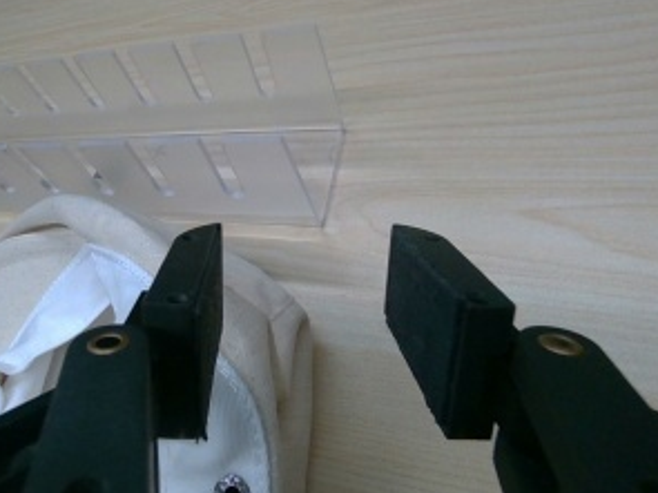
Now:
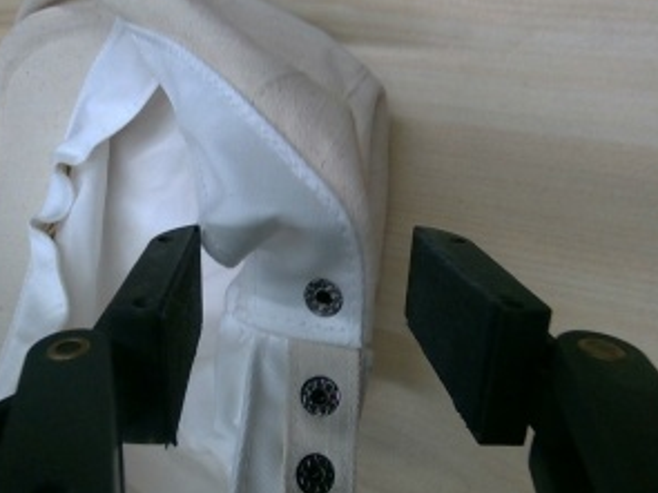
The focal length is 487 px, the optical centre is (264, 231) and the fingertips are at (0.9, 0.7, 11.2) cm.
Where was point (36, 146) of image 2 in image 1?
out of view
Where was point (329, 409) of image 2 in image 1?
out of view
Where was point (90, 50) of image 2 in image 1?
[53, 270]
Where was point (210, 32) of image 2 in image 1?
[157, 251]
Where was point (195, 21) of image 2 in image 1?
[145, 242]
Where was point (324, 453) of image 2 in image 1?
out of view
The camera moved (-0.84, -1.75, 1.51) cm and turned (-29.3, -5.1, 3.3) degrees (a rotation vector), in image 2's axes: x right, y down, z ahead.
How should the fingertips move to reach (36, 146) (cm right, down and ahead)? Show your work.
Same point in image 1: out of view, so can't triangulate
Depth by eye ≈ 24.6 cm
Right of the camera = (x − centre x) × depth ÷ focal length = (36 − 264) × 24.6 ÷ 487 = -11.5 cm
Down from the camera = (y − centre y) × depth ÷ focal length = (146 − 231) × 24.6 ÷ 487 = -4.3 cm
Offset = (right, down, depth) − fingertips = (-11.5, -4.3, 24.6) − (0.9, 0.7, 11.2) = (-12.4, -5.0, 13.4) cm
Between the fingers? no
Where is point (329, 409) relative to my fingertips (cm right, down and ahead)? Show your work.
Same point in image 1: out of view, so can't triangulate
Depth by eye ≈ 11.8 cm
Right of the camera = (x − centre x) × depth ÷ focal length = (329 − 264) × 11.8 ÷ 487 = 1.6 cm
Down from the camera = (y − centre y) × depth ÷ focal length = (409 − 231) × 11.8 ÷ 487 = 4.3 cm
Offset = (right, down, depth) − fingertips = (1.6, 4.3, 11.8) − (0.9, 0.7, 11.2) = (0.7, 3.6, 0.6) cm
Between the fingers? no
